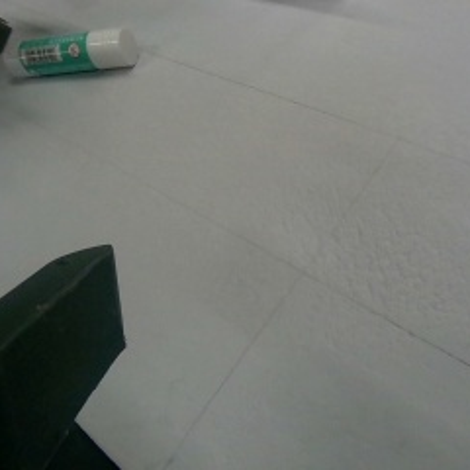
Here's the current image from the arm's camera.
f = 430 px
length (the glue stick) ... 103 millimeters
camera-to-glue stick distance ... 299 millimeters
